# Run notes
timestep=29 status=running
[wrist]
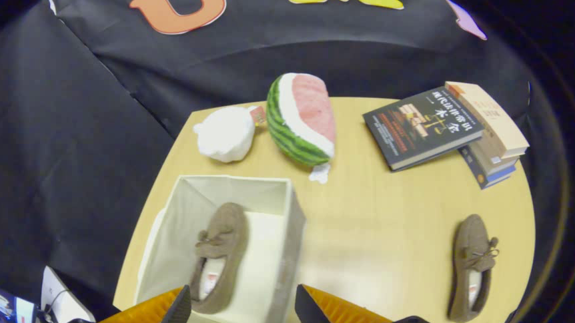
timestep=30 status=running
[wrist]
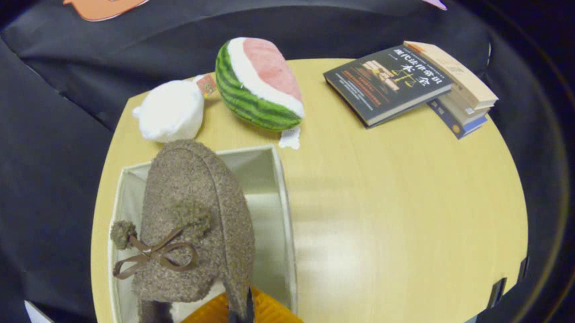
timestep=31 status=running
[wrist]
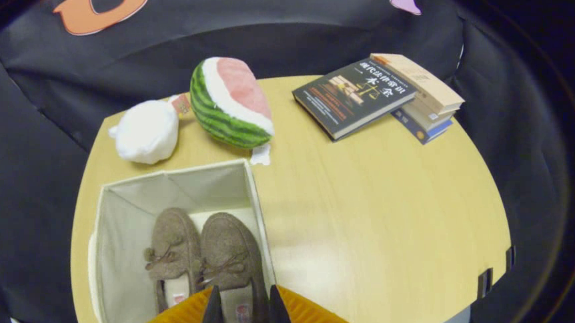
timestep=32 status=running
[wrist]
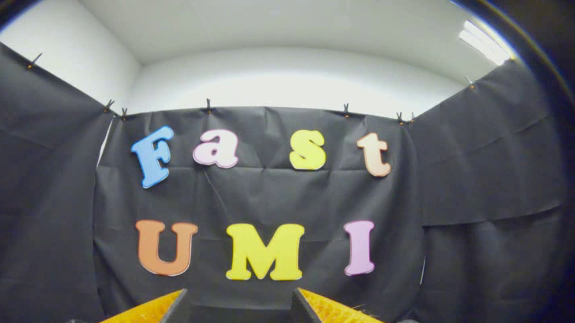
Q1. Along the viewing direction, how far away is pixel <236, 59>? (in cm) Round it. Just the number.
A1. 228

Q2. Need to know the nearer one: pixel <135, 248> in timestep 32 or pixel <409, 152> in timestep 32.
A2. pixel <135, 248> in timestep 32

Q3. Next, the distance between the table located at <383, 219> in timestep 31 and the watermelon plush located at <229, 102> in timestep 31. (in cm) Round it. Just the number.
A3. 36

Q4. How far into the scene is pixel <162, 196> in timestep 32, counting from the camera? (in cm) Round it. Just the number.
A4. 97

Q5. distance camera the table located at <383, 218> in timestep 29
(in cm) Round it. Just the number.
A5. 37

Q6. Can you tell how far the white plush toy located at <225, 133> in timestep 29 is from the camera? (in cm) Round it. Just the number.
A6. 47

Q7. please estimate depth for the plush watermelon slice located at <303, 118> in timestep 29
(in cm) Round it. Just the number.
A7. 41

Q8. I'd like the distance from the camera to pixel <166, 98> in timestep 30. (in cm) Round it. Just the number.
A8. 36

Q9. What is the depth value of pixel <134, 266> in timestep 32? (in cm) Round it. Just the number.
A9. 75

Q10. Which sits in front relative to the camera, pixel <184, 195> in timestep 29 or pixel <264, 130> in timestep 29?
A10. pixel <184, 195> in timestep 29

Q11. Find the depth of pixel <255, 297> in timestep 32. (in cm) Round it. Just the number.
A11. 78

